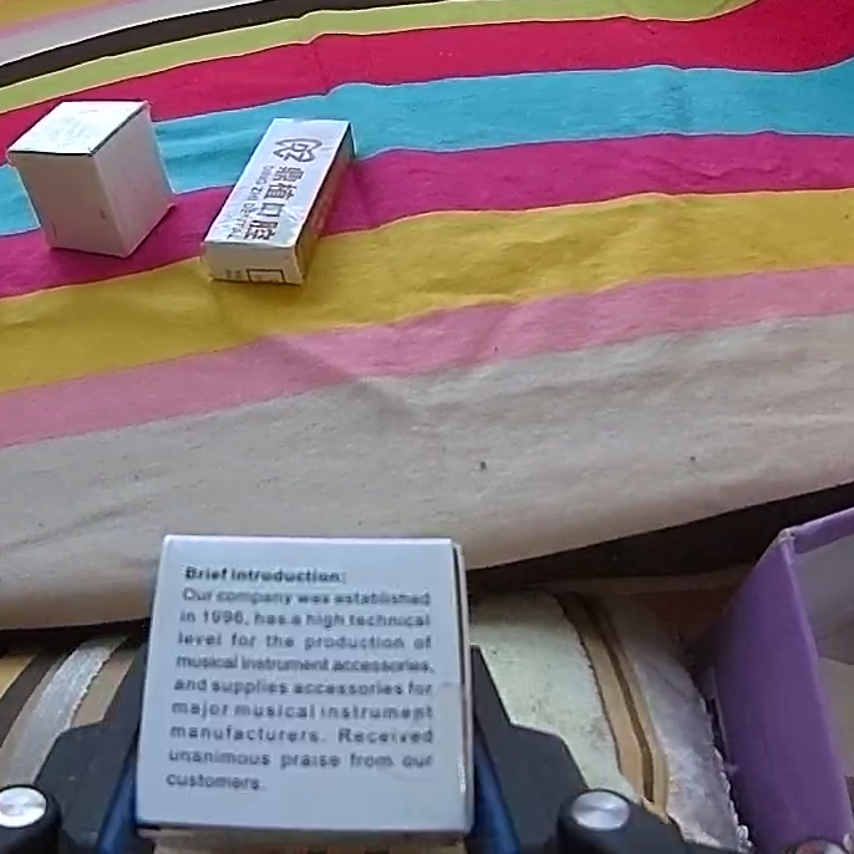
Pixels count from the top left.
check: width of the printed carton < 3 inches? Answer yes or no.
Yes
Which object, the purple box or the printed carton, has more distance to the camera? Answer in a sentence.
It's the purple box.
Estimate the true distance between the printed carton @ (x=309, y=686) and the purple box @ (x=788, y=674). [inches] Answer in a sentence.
That's roughly 5 inches.
